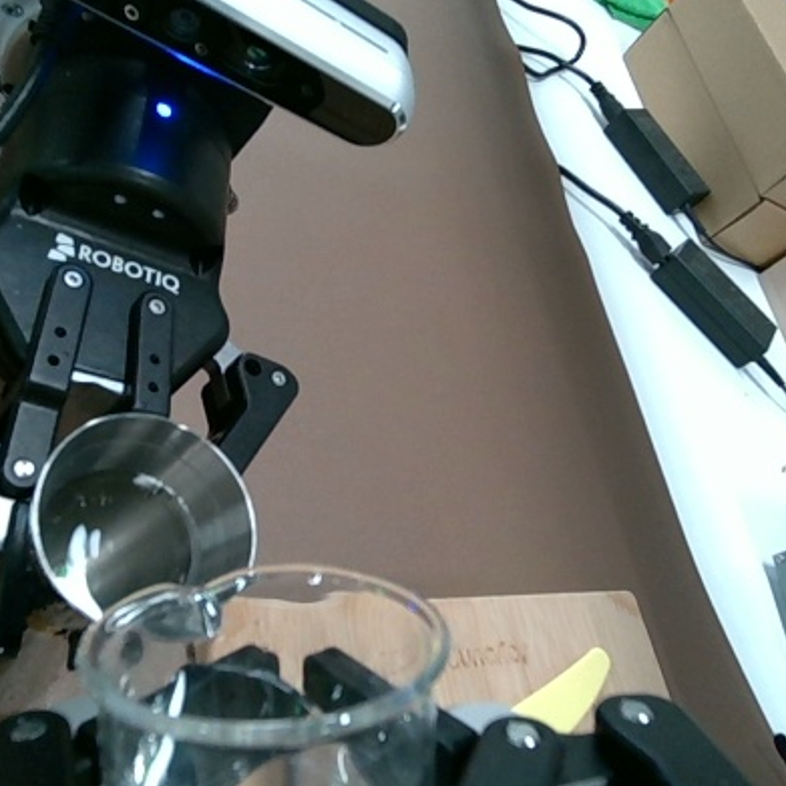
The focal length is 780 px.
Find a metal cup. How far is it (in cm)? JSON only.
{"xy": [139, 505], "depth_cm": 20.2}
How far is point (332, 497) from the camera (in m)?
0.362
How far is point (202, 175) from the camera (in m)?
0.226
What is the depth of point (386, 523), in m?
0.370
